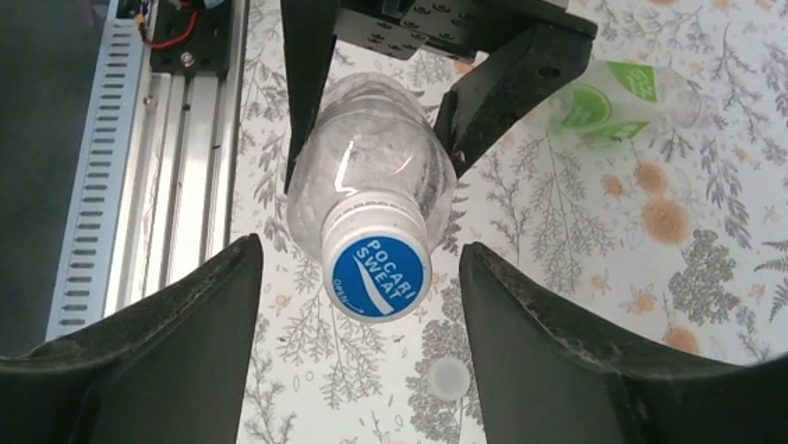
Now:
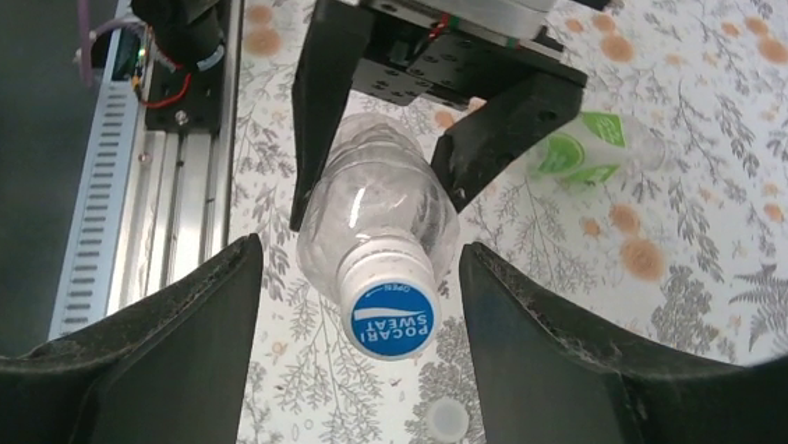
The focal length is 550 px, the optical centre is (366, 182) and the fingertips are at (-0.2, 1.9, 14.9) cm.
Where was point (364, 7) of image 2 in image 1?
out of view
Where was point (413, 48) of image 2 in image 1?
out of view
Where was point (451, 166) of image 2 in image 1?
[453, 126]
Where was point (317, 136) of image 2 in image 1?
[302, 96]
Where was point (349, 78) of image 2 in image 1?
[330, 34]
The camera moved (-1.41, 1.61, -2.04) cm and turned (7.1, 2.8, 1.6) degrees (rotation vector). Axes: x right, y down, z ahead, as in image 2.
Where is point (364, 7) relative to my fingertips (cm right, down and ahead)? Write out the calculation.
Same point in image 1: out of view, so can't triangulate
Depth by eye ≈ 20.8 cm
Right of the camera = (x − centre x) × depth / focal length = (364 − 366) × 20.8 / 550 = -0.1 cm
Down from the camera = (y − centre y) × depth / focal length = (7 − 182) × 20.8 / 550 = -6.6 cm
Offset = (right, down, depth) − fingertips = (-0.1, -6.6, 20.8) − (-0.2, 1.9, 14.9) = (0.1, -8.5, 5.9) cm
Is that point where the fingertips would close? no
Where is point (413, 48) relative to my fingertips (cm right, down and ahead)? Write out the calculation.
Same point in image 1: out of view, so can't triangulate
Depth by eye ≈ 23.2 cm
Right of the camera = (x − centre x) × depth / focal length = (413 − 366) × 23.2 / 550 = 2.0 cm
Down from the camera = (y − centre y) × depth / focal length = (48 − 182) × 23.2 / 550 = -5.7 cm
Offset = (right, down, depth) − fingertips = (2.0, -5.7, 23.2) − (-0.2, 1.9, 14.9) = (2.2, -7.6, 8.3) cm
Is that point where the fingertips would close? no
